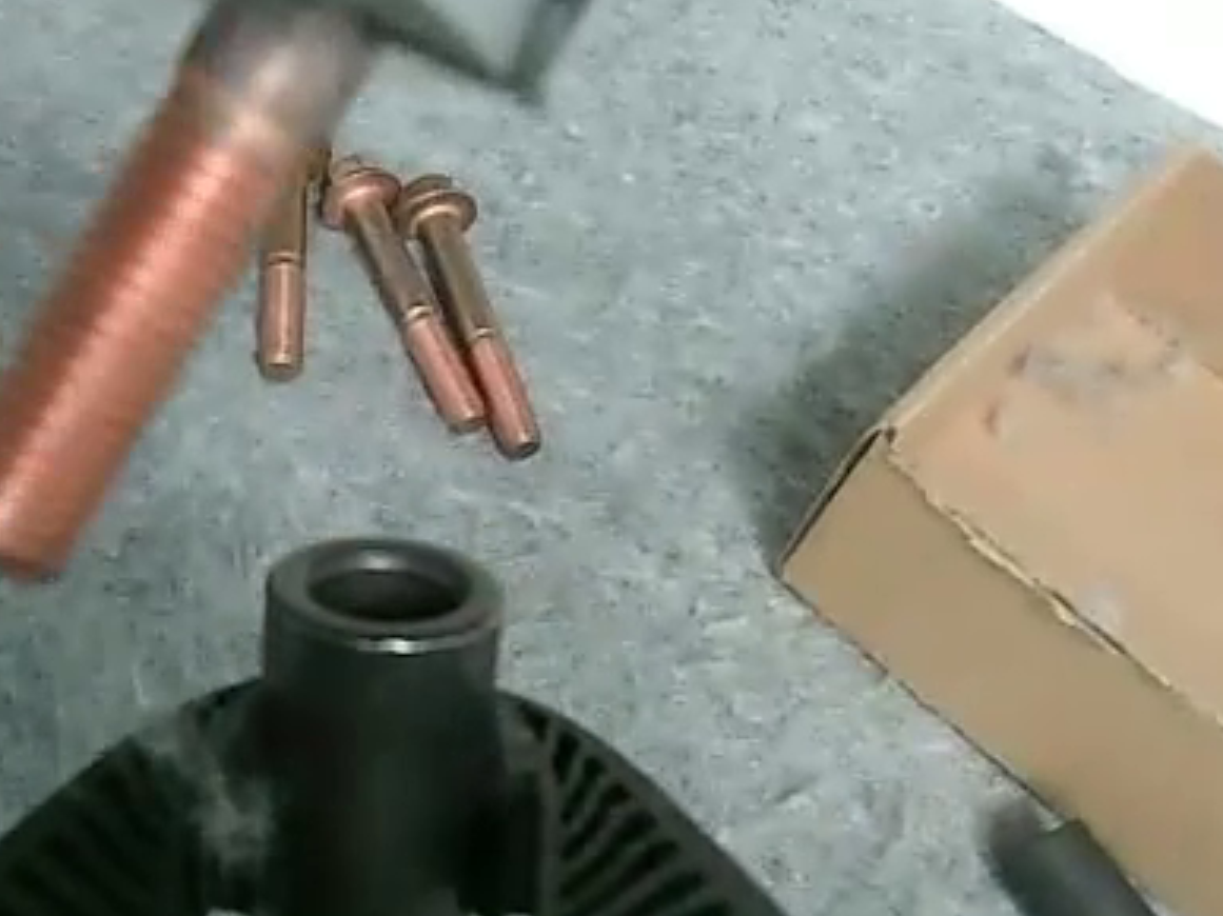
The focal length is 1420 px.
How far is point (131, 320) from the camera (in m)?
0.081
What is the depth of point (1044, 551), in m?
0.325
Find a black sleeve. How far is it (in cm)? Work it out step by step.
Location: (383, 753)
Edges: (267, 780), (504, 780)
Span in pixels = 504 - 267 = 237 px
Actual span ≈ 1.9 cm
Distance = focal length × actual span / span in pixels = 1420 × 1.9 / 237 = 11.4 cm
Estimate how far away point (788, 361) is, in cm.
34.9
